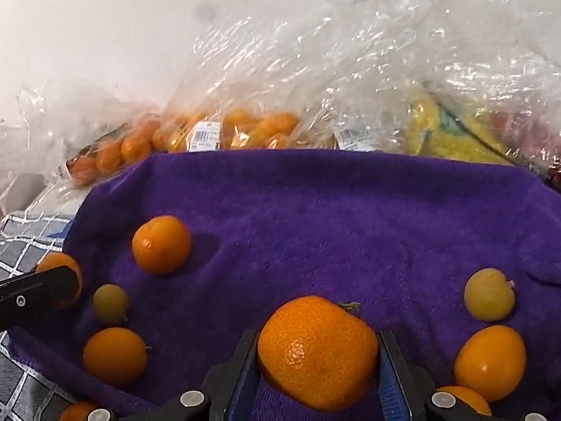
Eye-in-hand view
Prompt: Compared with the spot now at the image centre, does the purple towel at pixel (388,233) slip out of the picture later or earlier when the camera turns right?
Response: later

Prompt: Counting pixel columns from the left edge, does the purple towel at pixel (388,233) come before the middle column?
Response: no

